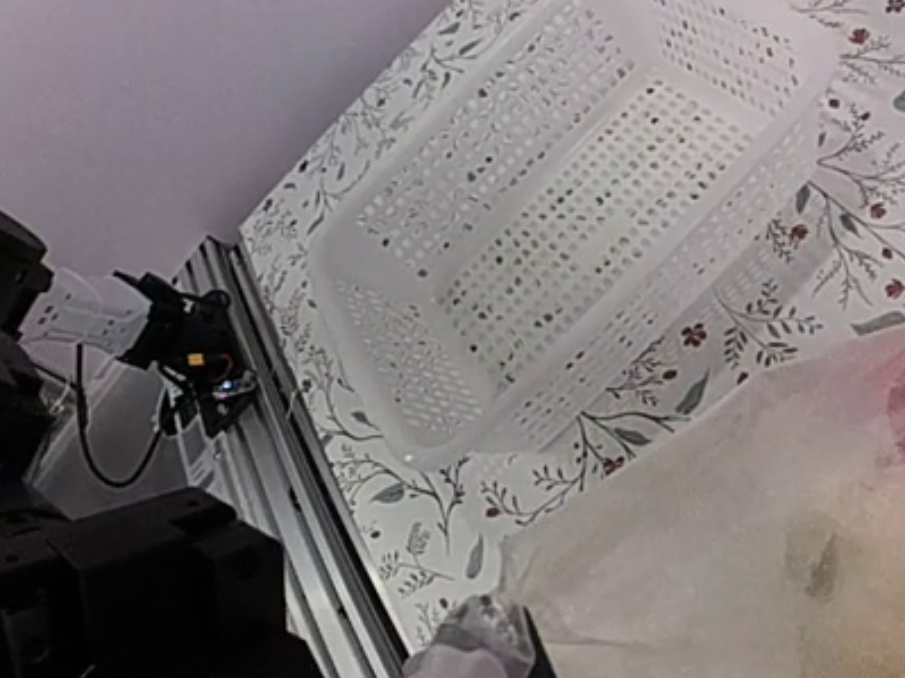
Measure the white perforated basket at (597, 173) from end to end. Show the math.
Physical size ≈ 35.3 cm
Edges: (366, 399), (780, 2)
Size in the image = √((780 - 366)² + (399 - 2)²) = 574 px
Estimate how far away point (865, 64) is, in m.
0.493
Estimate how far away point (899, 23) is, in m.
0.490
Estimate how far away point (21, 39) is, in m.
0.735
